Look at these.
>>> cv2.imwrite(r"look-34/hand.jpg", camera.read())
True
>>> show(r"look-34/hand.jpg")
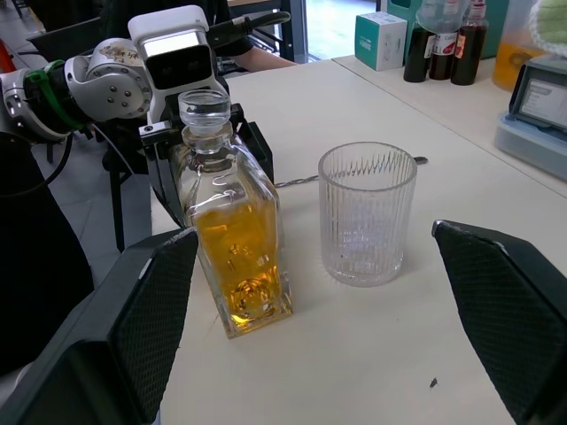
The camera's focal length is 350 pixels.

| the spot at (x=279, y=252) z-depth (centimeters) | 22.6 |
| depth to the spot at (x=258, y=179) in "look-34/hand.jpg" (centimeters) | 19.5 |
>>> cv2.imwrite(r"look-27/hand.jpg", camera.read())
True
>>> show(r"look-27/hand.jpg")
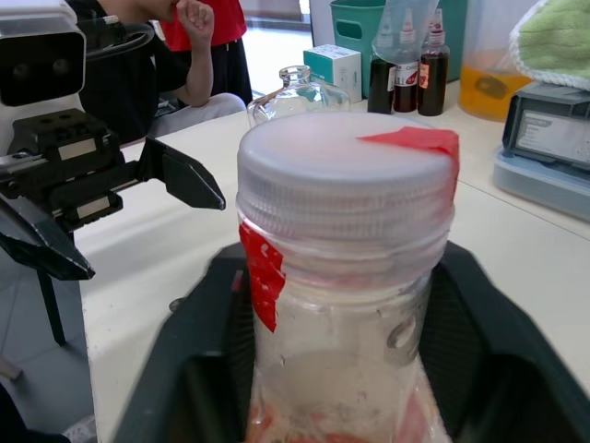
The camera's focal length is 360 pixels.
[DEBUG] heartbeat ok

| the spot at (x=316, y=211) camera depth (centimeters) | 5.4 |
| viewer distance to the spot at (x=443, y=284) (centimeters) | 6.7 |
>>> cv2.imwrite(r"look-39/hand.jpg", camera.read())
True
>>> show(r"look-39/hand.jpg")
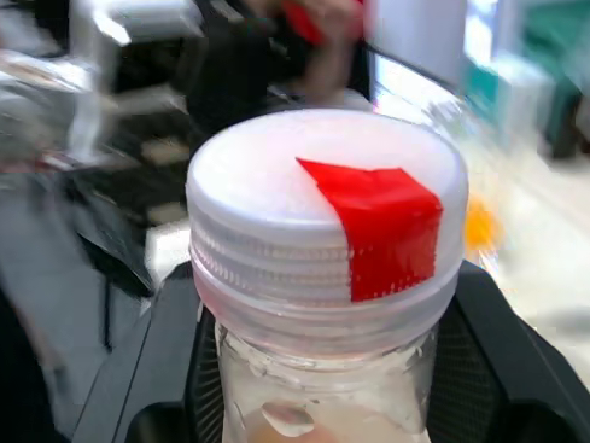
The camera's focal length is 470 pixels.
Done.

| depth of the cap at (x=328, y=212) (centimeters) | 5.5 |
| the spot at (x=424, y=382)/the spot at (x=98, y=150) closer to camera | spot at (x=424, y=382) |
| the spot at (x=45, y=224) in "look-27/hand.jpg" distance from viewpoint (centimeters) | 13.1 |
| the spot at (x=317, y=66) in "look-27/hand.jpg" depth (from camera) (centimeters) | 62.2 |
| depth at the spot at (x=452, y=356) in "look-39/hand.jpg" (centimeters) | 6.9 |
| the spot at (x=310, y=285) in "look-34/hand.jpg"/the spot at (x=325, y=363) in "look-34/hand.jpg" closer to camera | spot at (x=325, y=363) in "look-34/hand.jpg" |
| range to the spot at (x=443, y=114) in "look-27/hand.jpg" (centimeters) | 55.8 |
